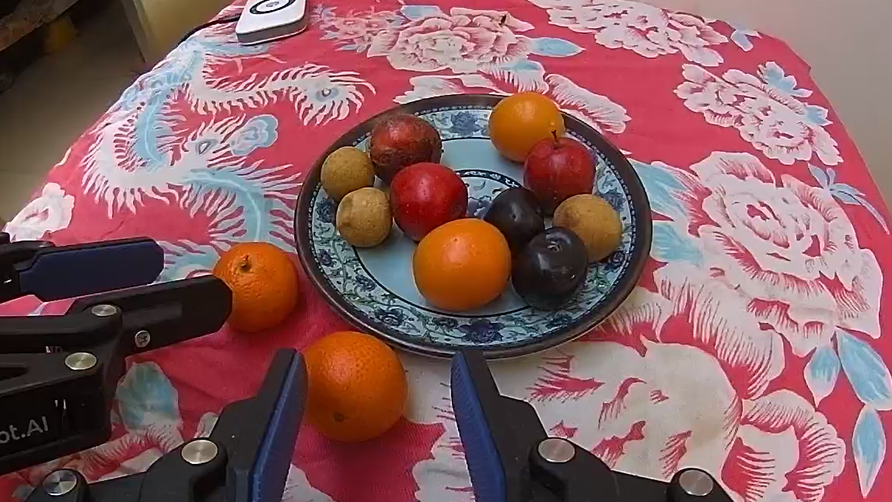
the cloth at (771, 352) distance from viewpoint:
14 cm.
depth of the dark fruit at (550, 267):
15 cm.
breadth of the dark fruit at (550, 267):
3 cm.
